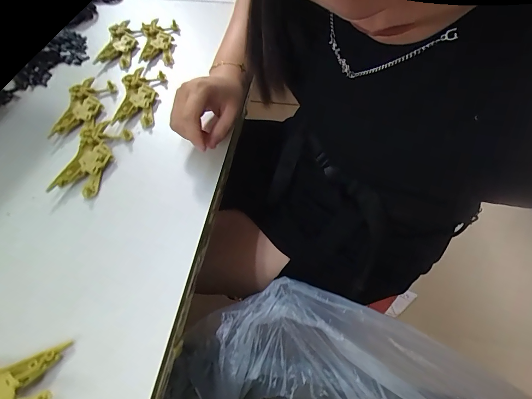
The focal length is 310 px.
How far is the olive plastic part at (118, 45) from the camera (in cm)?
47.1
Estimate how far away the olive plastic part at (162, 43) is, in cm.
46.9
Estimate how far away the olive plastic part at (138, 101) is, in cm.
41.2
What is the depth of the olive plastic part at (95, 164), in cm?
36.8
